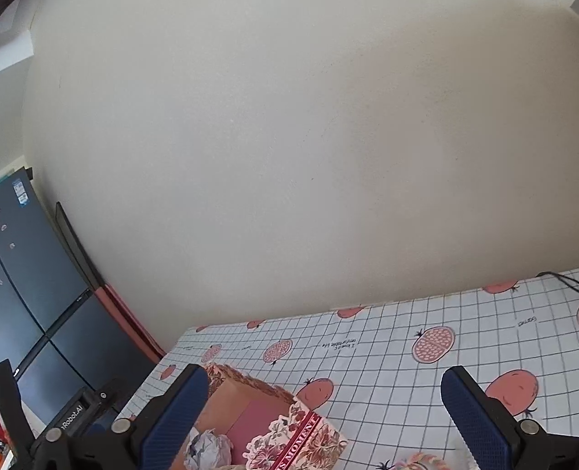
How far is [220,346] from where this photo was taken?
70.7 cm

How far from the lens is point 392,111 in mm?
380

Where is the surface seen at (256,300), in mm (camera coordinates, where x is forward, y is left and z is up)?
(766, 96, -184)

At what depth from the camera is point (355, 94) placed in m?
0.40

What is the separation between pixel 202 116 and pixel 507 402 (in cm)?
72.3

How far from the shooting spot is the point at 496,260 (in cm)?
38.9

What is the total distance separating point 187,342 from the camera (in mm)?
856

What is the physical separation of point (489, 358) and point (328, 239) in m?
0.37

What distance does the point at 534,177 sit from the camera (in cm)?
29.8

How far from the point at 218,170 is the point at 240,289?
34.6cm

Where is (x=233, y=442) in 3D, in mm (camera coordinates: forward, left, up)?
(369, 108, -343)

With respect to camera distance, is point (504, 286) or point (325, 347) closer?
point (504, 286)

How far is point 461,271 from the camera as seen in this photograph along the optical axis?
0.44m

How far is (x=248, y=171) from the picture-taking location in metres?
0.57

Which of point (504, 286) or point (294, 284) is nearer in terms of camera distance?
point (504, 286)

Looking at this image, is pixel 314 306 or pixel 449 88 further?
pixel 314 306

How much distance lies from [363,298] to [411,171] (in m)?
0.30

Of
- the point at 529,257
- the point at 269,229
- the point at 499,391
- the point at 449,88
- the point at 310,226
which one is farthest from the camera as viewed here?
the point at 269,229

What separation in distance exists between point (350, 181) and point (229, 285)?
48.6 cm

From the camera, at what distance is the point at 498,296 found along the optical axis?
342mm

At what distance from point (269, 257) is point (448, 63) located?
1.782ft

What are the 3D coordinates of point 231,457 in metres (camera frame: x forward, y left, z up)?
(0.337, 0.109, -0.352)

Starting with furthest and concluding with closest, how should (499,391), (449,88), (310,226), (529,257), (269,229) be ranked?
(269,229)
(310,226)
(529,257)
(449,88)
(499,391)
